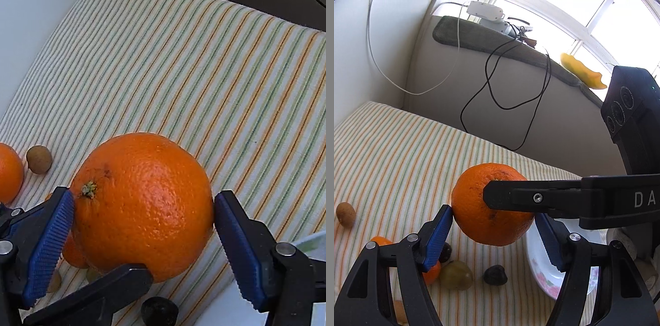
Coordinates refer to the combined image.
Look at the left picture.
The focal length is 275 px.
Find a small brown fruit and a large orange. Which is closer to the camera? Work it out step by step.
Small brown fruit: pixel (38, 159), depth ≈ 24.3 cm
Large orange: pixel (144, 206), depth ≈ 10.4 cm
Depths: 10.4 < 24.3
Answer: large orange
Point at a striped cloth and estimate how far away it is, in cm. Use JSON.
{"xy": [296, 92], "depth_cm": 15.7}
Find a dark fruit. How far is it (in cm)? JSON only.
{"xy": [159, 314], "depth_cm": 14.1}
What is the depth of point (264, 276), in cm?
6.7
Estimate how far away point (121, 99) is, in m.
0.231
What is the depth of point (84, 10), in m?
0.307
